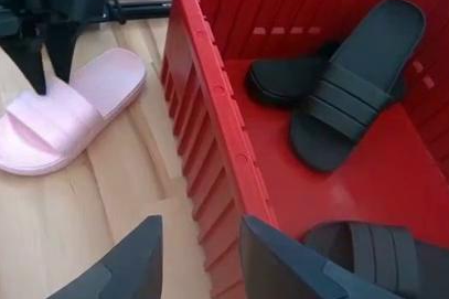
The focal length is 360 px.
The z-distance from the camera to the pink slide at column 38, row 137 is 17 inches.
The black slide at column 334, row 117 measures 4 inches across.
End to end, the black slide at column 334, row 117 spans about 10 inches.
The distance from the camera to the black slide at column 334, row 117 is 19 inches.
